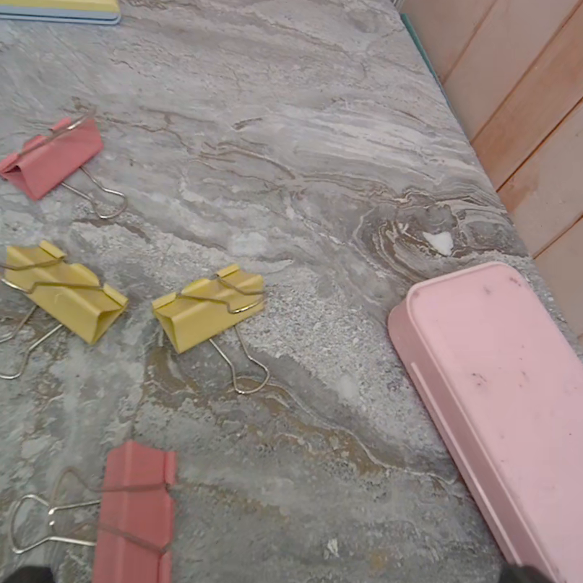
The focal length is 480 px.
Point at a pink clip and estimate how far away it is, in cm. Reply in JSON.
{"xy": [50, 156], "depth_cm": 25.0}
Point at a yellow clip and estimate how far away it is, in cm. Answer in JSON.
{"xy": [214, 304], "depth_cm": 23.3}
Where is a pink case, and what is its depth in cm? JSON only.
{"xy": [579, 508], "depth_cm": 22.4}
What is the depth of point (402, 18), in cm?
48.8
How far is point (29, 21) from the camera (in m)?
0.32
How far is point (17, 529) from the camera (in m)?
0.19
